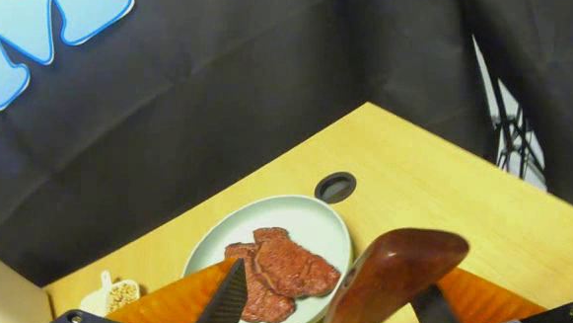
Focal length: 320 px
Relative to the camera, point (375, 13) sits at a depth of 53 cm.
Point (530, 60) is at a depth of 40 cm.
The picture puts point (89, 57) at a depth of 43 cm.
Between point (523, 271) and point (552, 293), the lens is nearest to point (552, 293).
The real-world distance between point (530, 60) and point (552, 293) is approximately 46 cm.
In camera coordinates, point (504, 113) has a depth of 66 cm.
The scene depth at point (185, 272) is 32 cm.
The segment joining point (523, 271) and point (185, 272) has a length of 33 cm.
